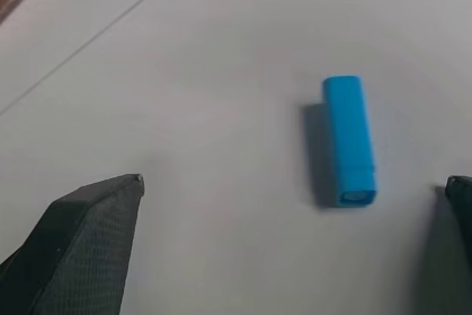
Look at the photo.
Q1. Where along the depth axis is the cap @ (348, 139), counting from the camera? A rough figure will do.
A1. 0.10 meters

